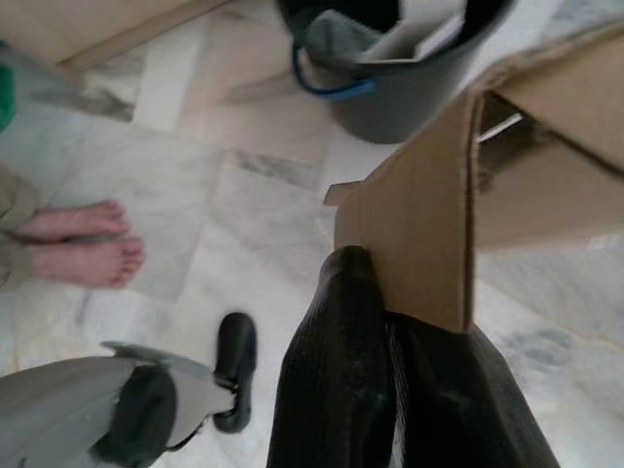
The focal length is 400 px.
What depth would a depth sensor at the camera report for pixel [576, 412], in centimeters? 60.4 cm.
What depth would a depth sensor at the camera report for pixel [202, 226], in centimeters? 75.9 cm.
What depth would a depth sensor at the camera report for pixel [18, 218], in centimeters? 70.3 cm.
